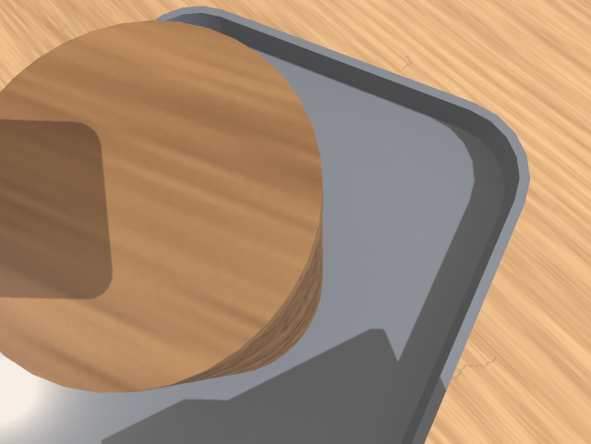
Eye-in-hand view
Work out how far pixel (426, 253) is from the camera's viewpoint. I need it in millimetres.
137

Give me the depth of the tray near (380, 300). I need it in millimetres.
134

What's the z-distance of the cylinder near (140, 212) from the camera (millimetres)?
65

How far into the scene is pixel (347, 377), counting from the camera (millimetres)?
129

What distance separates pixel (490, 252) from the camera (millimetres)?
127

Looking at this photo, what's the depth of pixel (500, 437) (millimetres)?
127

